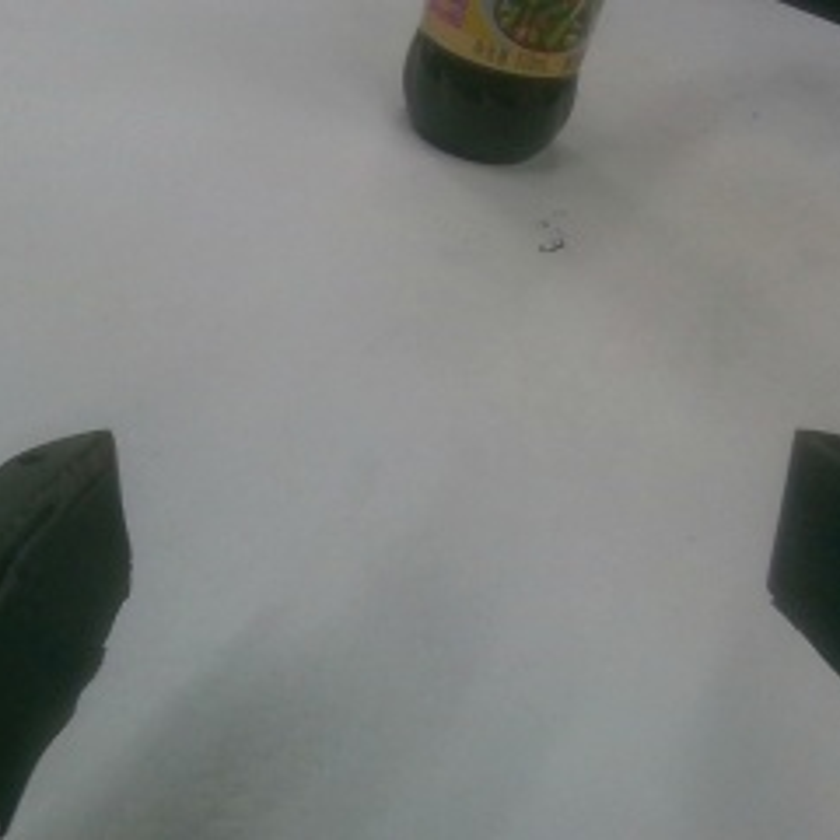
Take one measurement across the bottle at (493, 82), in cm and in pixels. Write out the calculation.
True size ~ 6.1 cm
Opposite edges: (404, 82), (575, 82)
Size in pixels = 575 - 404 = 171 px
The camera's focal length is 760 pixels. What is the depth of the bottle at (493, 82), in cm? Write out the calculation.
Depth = focal length * true size / size in pixels = 760 * 6.1 / 171 = 27.1 cm
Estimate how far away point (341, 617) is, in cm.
14.8
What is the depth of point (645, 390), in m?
0.214
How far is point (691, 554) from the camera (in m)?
0.176
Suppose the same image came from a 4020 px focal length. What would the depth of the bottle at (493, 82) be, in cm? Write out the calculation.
Depth = focal length * true size / size in pixels = 4020 * 6.1 / 171 = 143.4 cm
